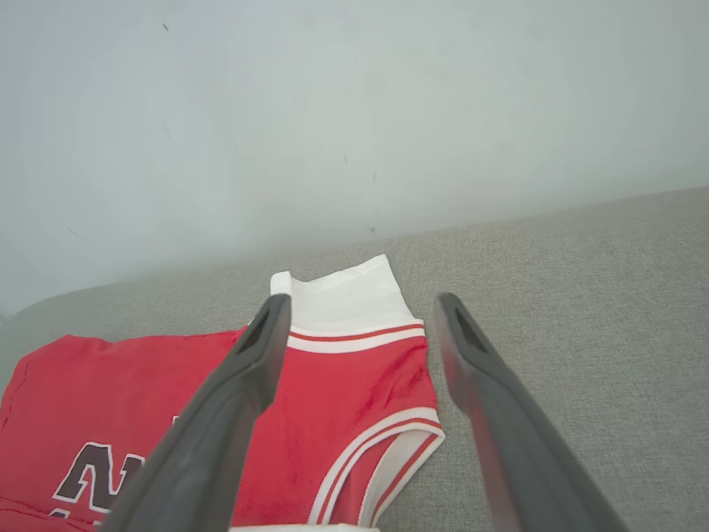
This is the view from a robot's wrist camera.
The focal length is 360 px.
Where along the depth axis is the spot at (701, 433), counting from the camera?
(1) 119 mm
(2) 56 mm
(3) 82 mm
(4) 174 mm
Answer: 4
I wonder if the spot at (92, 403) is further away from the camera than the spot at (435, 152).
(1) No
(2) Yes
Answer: 1
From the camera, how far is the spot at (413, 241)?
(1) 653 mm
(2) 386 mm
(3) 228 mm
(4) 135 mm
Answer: 2
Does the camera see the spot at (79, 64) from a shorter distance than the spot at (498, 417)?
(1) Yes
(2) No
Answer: 2
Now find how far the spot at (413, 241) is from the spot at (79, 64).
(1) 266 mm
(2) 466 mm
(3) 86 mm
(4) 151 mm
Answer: 2
